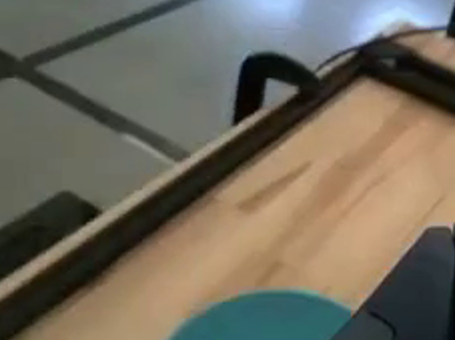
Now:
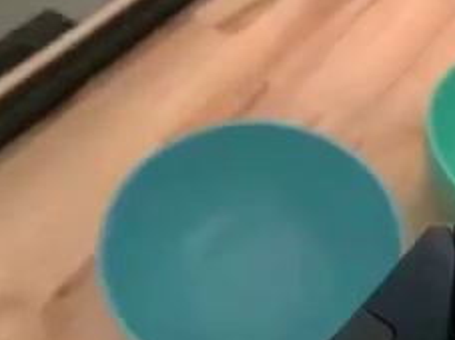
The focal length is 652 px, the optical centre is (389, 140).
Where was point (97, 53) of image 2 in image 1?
[133, 229]
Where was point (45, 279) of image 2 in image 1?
out of view
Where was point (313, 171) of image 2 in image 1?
[329, 333]
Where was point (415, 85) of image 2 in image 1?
hidden
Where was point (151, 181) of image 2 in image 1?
out of view
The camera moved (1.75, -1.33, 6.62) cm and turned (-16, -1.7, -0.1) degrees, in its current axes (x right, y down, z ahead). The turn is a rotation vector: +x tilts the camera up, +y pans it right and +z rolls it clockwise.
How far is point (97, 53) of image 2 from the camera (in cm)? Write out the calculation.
Same point in image 1: (133, 229)
Lens distortion: small
Corrected for the turn = (133, 229) rotated by (16, 1.7, 0.1) degrees = (155, 45)
Disparity in x = 155 - 97 = 58 px
Pixels from centre = 155 - 389 = -234 px
Depth = (focal length * move right - pixels from centre * move ahead) / disparity = (652 * 1.75 - (-234) * 6.62) / 58 = (1141 - (-1549.08)) / 58 = 2690.08 / 58 = 46.4 cm
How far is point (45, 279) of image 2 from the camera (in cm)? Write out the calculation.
Same point in image 1: out of view, so can't triangulate
Estimated depth ~ 36.5 cm
